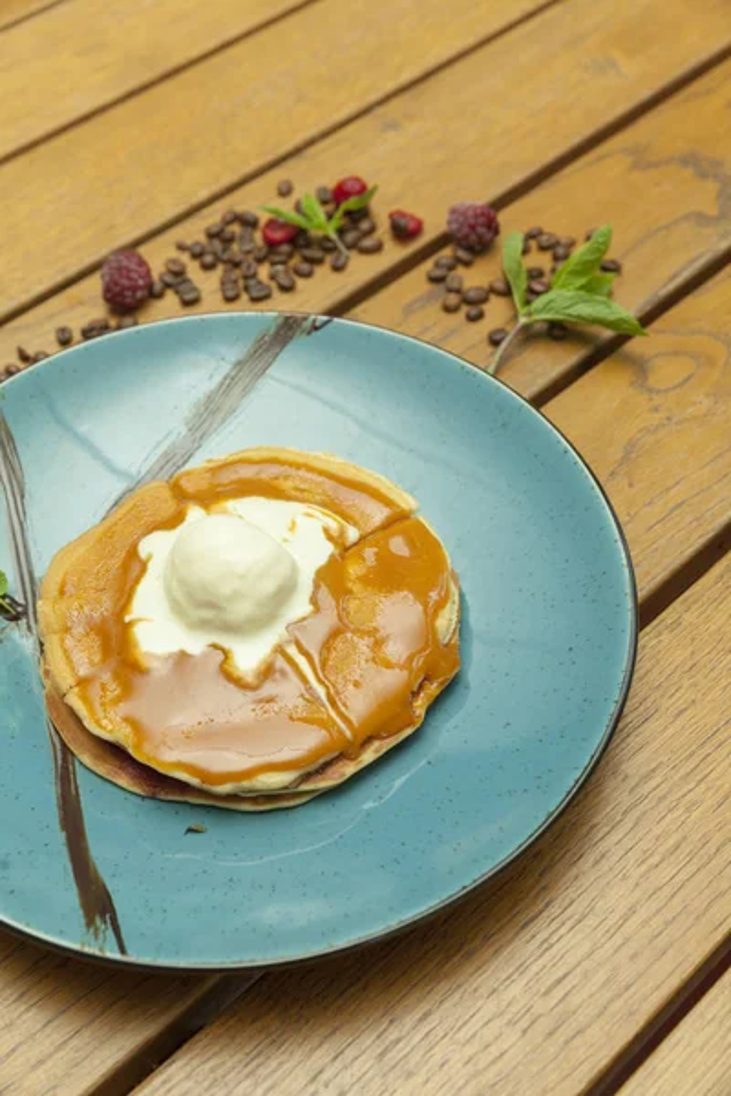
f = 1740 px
Does the pancake at (302, 676) or the green leaf at (583, 311) sit farther from the camera?
green leaf

How long is the green leaf at (583, 311) in reality? Measure in cm. Leave out the unit.
4.9

the pancake at (302, 676) how wide
Measure in cm. Leave out the unit.
14.7

Please work out how wide the scoop of vanilla ice cream is. Measure in cm. Leave out the unit.
4.5

Where along the depth axis is the scoop of vanilla ice cream, counting from the camera? Measure in cm. Leave out the unit.
60.0

